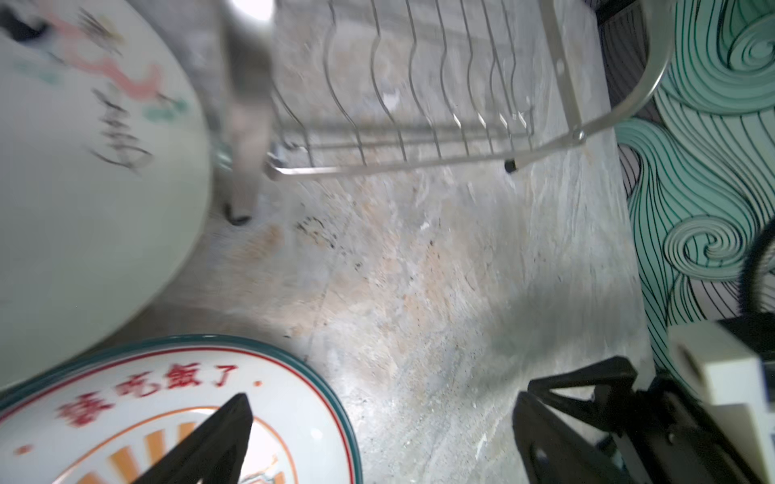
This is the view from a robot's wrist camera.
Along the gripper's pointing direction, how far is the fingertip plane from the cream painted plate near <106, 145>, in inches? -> Along the tool axis, the cream painted plate near <106, 145> sits beyond the tool tip by 3.4 inches.
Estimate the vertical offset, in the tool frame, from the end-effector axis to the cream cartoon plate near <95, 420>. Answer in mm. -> The gripper's vertical error to the cream cartoon plate near <95, 420>, expressed in its own frame, is 39 millimeters down.
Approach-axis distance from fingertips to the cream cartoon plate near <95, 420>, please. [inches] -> Projected onto the approach axis, the distance from the fingertips to the cream cartoon plate near <95, 420> comes to 0.9 inches.
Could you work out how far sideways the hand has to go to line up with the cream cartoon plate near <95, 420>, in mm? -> Laterally, the cream cartoon plate near <95, 420> lies away from the gripper tips by 136 millimeters left.
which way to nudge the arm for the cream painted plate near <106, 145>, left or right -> From the hand's current position, the cream painted plate near <106, 145> is to the left.
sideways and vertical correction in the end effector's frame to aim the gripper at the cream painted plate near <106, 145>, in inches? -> The alignment correction needed for the cream painted plate near <106, 145> in the gripper's frame is 5.5 inches left and 2.7 inches up.
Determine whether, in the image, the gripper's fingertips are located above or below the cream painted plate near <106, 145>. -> The gripper's fingertips appear below the cream painted plate near <106, 145> in the image.
